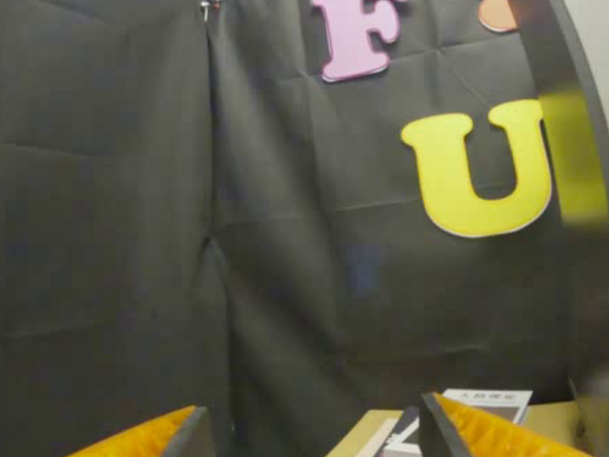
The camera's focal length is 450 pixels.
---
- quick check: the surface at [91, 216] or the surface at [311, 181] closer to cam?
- Looks like the surface at [91, 216].
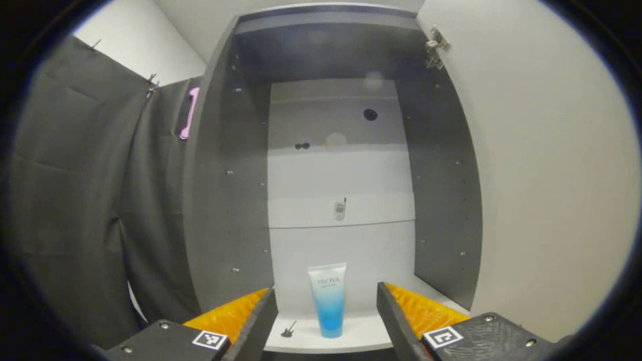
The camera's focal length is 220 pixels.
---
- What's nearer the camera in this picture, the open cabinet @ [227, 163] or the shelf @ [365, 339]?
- That's the shelf.
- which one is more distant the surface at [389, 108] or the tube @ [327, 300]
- The surface at [389, 108] is further away.
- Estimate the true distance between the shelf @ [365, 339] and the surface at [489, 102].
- The distance is about 16.1 in.
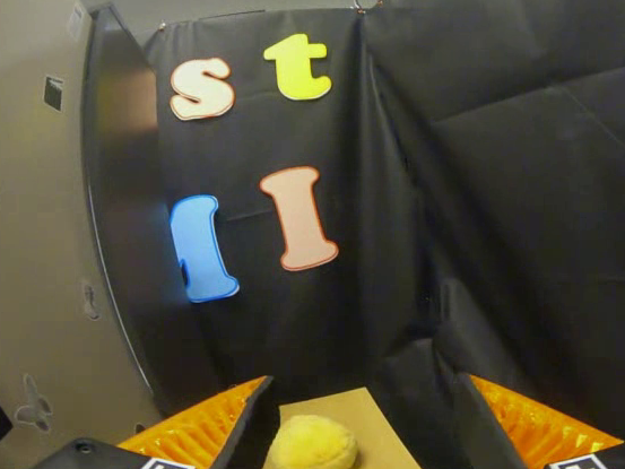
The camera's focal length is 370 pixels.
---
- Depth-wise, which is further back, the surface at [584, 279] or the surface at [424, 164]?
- The surface at [424, 164] is further away.
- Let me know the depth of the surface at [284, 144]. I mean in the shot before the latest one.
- Somewhere near 22.1 in.
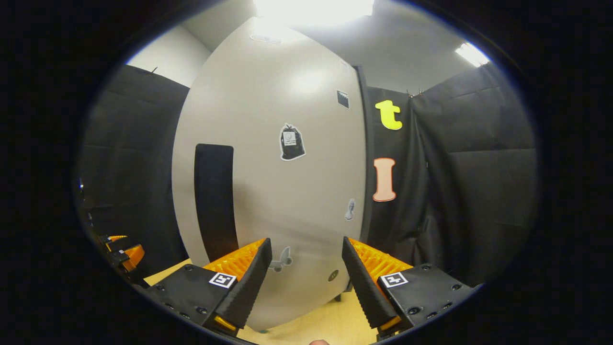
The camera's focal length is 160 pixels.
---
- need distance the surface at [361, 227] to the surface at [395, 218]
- Approximately 28.2 in.
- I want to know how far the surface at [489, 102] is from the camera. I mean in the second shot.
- Depth: 7.6 in.
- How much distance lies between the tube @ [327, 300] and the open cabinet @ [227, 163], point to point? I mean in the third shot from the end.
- Close to 11.0 in.
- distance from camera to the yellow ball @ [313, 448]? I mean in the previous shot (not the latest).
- It's roughly 20.4 in from the lens.
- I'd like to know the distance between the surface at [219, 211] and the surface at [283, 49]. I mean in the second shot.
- Straight line: 16.9 in.
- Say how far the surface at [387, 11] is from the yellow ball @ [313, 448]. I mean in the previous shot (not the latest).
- About 50.5 in.
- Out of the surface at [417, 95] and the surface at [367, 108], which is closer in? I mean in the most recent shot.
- That's the surface at [367, 108].
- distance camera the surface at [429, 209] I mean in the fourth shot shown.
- The surface at [429, 209] sits about 30.0 in away.
